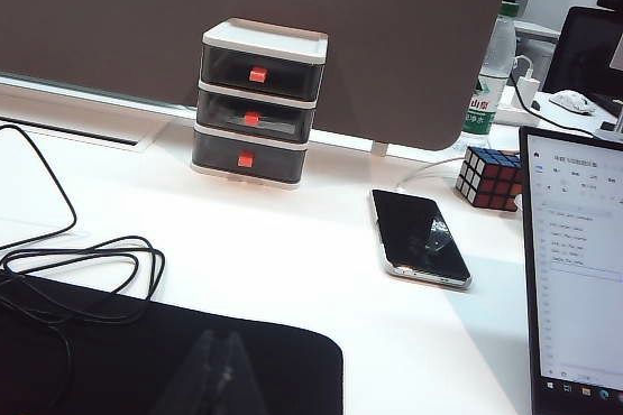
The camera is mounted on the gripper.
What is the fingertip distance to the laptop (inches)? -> 14.4 inches.
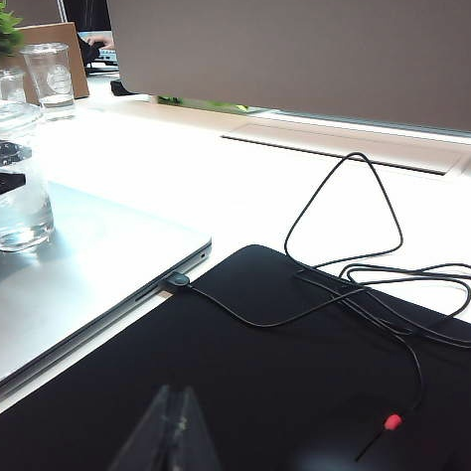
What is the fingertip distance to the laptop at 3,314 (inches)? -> 12.1 inches.
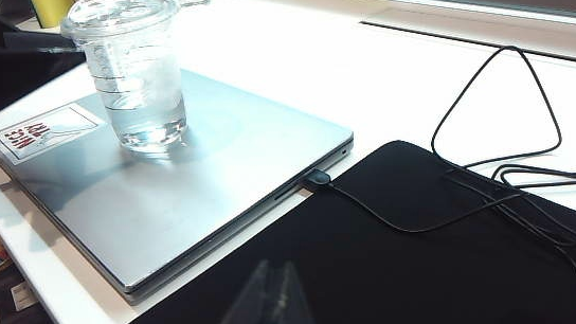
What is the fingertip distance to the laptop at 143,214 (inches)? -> 11.9 inches.
